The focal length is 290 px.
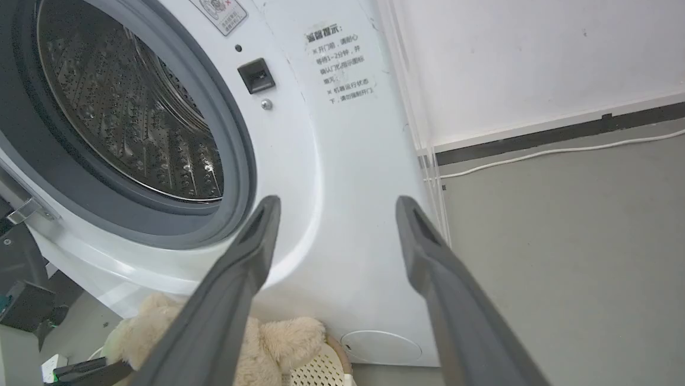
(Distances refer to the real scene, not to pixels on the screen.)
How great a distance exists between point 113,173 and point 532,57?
32.59 inches

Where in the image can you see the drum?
(130,106)

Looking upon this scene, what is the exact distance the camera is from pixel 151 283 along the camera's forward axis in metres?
0.436

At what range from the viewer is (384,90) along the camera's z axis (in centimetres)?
18.6

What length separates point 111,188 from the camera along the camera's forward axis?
414 millimetres

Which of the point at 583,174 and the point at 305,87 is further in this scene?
the point at 583,174

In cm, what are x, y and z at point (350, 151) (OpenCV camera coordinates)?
(0.5, -3.1, 21.8)

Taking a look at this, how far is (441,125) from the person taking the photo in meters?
0.763

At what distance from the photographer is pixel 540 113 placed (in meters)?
0.697

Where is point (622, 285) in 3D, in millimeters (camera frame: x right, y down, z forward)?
(435, 144, 455)

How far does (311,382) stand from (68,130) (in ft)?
1.745

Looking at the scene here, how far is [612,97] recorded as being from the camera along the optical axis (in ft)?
2.119

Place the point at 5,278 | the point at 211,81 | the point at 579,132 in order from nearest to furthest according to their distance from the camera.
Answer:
the point at 211,81, the point at 5,278, the point at 579,132

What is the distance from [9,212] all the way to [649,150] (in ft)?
3.736

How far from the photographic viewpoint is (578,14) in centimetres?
56.3

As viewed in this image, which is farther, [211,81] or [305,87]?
[211,81]

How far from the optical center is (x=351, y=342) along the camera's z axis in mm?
428

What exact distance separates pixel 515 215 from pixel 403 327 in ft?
1.310

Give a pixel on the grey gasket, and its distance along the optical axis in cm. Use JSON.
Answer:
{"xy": [237, 155], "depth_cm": 26.3}
